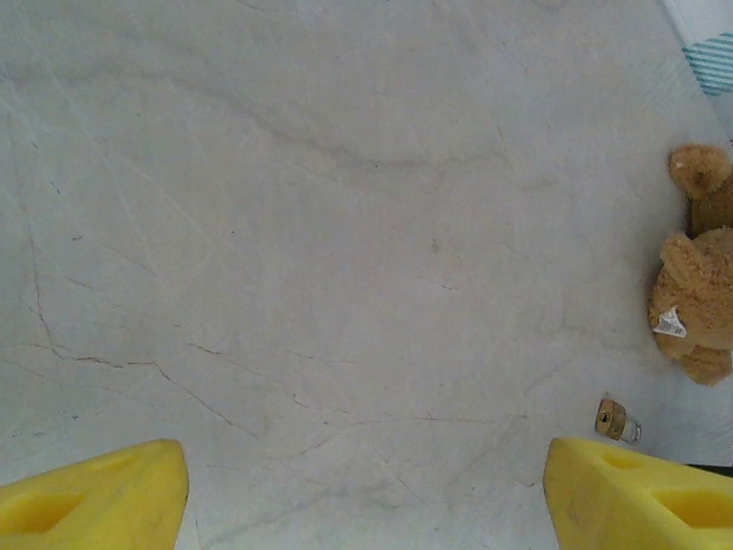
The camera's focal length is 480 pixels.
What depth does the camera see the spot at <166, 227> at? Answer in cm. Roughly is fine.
The depth is 20cm.
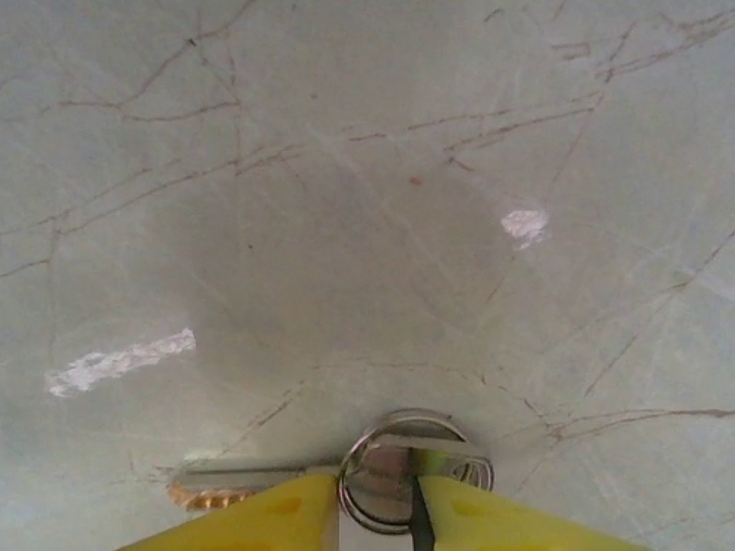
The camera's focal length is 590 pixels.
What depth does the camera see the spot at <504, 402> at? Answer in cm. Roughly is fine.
The depth is 9cm.
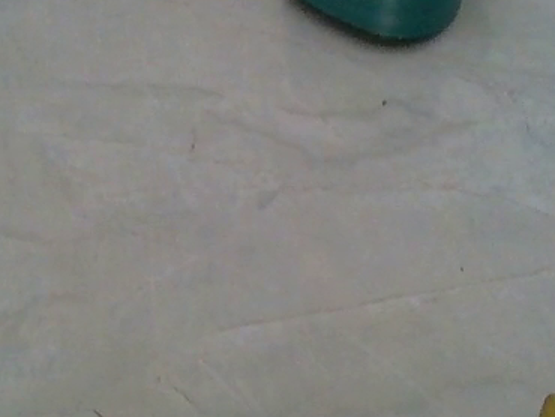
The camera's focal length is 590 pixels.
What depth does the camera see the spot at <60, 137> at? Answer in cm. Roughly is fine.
The depth is 23cm.
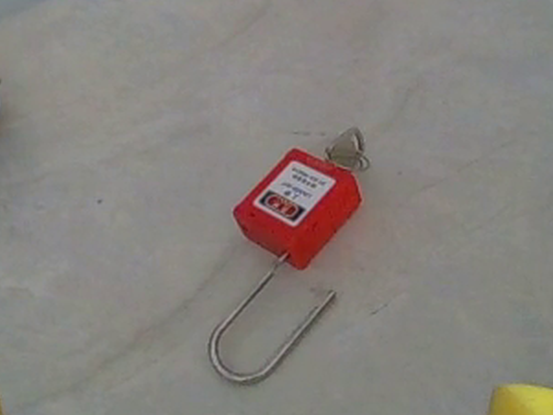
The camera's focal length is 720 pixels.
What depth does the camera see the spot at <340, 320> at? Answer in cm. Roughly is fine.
The depth is 31cm.
